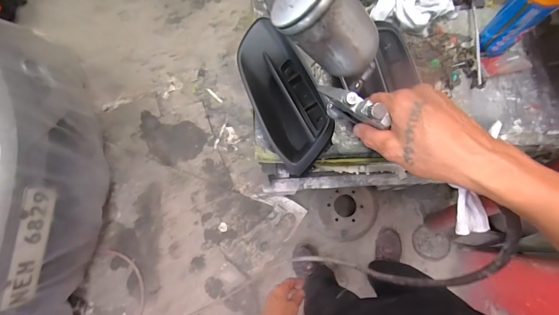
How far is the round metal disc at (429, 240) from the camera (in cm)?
126.6
